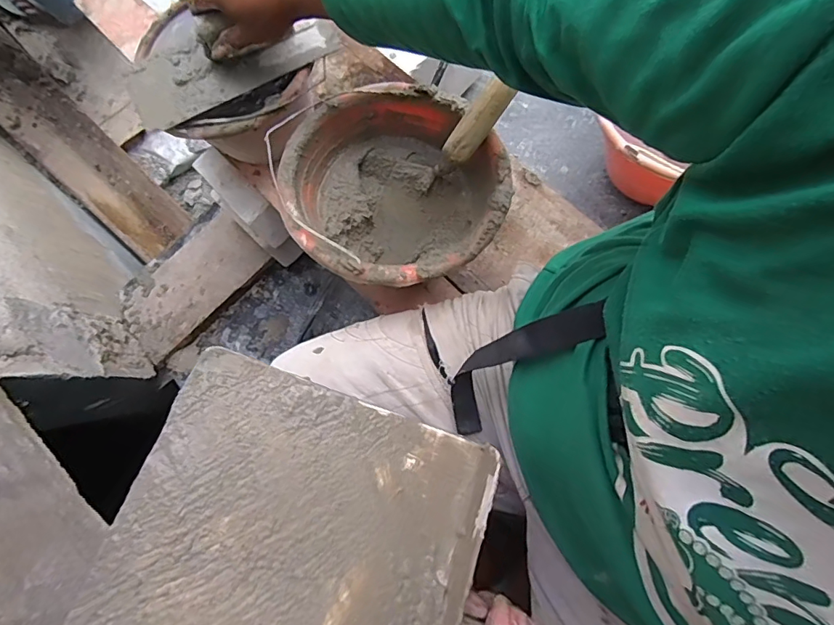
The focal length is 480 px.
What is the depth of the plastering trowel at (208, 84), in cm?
56.8
